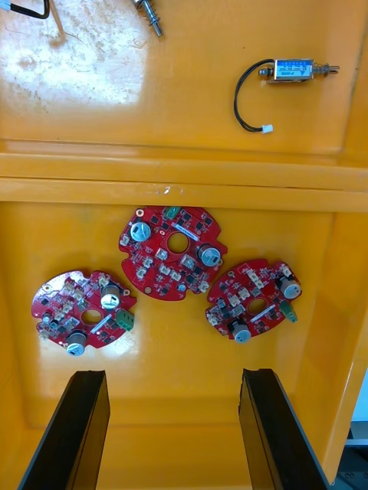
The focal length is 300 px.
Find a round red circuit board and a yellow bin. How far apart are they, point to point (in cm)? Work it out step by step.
Round red circuit board: pixel (149, 262), depth ≈ 26.3 cm
Yellow bin: pixel (88, 116), depth ≈ 23.6 cm
Difference across the image ≈ 12.6 cm
Depth difference = 26.3 - 23.6 = 2.7 cm
Straight-line distance = √(difference across the image² + depth difference²) = √(12.6² + 2.7²) = 12.9 cm
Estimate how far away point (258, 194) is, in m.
0.197
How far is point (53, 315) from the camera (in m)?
0.274
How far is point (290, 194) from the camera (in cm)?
19.8
